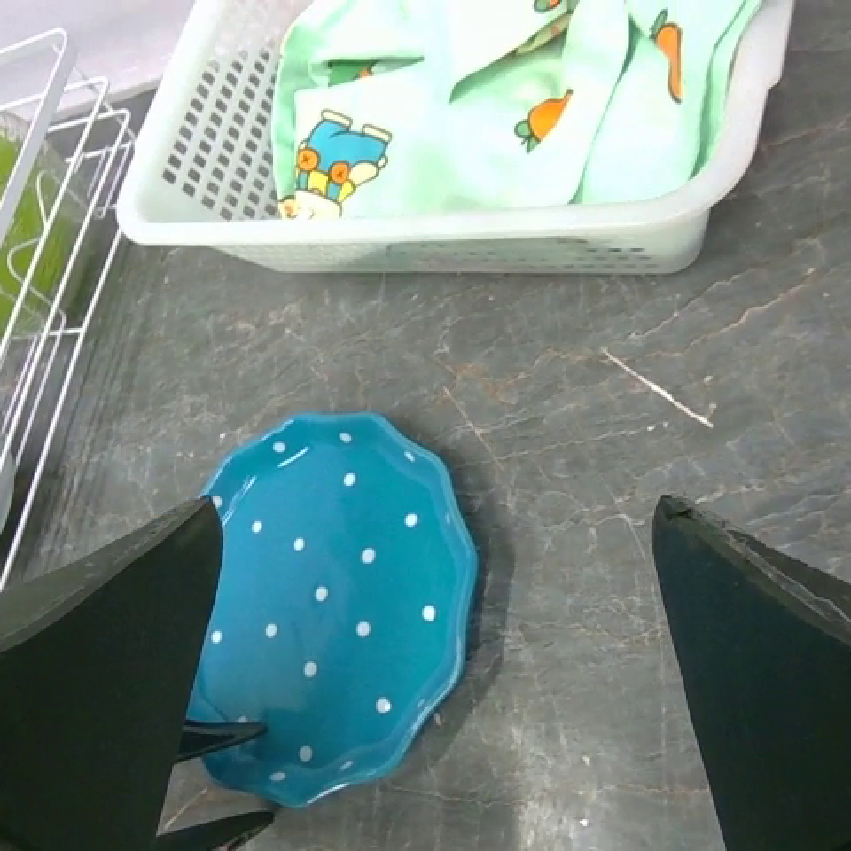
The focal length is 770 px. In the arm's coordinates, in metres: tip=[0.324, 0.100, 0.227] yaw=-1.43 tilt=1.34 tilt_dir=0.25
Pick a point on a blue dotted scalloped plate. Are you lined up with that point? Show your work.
Blue dotted scalloped plate: at (334, 651)
Spot straight below the gripper: (658, 654)
Offset right in the picture ≈ -0.158 m
Offset up in the picture ≈ 0.011 m
Picture right, in the arm's axes = (cos(yaw), sin(yaw)) = (cos(-1.43), sin(-1.43)) = (0.140, -0.990)
Picture up, in the arm's axes = (-sin(yaw), cos(yaw)) = (0.990, 0.140)
Move = offset right × picture right + offset up × picture up = -0.158 × (0.140, -0.990) + 0.011 × (0.990, 0.140) = (-0.011, 0.158) m
New position = tip + move = (0.324, 0.100) + (-0.011, 0.158) = (0.313, 0.258) m
Length of the move = √((-0.011)² + 0.158²) = 0.158 m
Lined up (within 0.02 m)? 0.158 ≥ 0.02, so no
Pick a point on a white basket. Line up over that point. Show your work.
White basket: at (199, 190)
Spot straight below the gripper: (658, 654)
Offset right in the picture ≈ -0.227 m
Offset up in the picture ≈ 0.279 m
Picture right, in the arm's axes = (cos(yaw), sin(yaw)) = (cos(-1.43), sin(-1.43)) = (0.140, -0.990)
Picture up, in the arm's axes = (-sin(yaw), cos(yaw)) = (0.990, 0.140)
Move = offset right × picture right + offset up × picture up = -0.227 × (0.140, -0.990) + 0.279 × (0.990, 0.140) = (0.244, 0.264) m
New position = tip + move = (0.324, 0.100) + (0.244, 0.264) = (0.568, 0.364) m
Length of the move = √(0.244² + 0.264²) = 0.359 m
Lined up already (within 0.02 m)? 0.359 ≥ 0.02, so no
